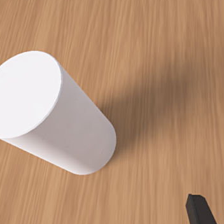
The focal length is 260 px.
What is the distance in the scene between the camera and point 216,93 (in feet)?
0.557

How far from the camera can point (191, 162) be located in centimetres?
15.6

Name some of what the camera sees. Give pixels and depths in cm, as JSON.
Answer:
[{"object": "cylinder", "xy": [46, 114], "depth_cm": 11.0}]

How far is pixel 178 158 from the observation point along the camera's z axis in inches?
6.28

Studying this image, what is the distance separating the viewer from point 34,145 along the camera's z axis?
121 mm

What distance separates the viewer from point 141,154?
0.169m

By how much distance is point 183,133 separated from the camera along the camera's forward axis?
166mm

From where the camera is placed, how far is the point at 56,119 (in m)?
0.116

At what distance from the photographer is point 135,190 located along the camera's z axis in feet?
0.524
